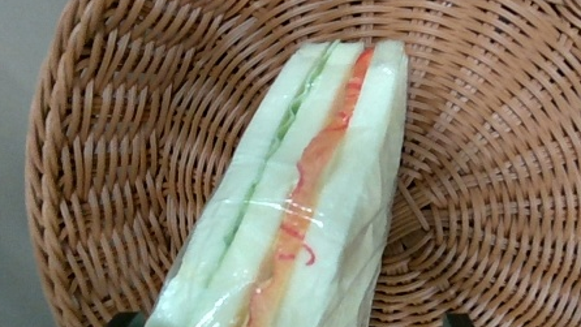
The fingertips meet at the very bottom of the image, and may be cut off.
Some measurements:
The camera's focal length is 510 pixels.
How much should the claw move across and up or down to aim at the sandwich at pixel <287, 257>?
left: 0.2 cm; up: 2.5 cm

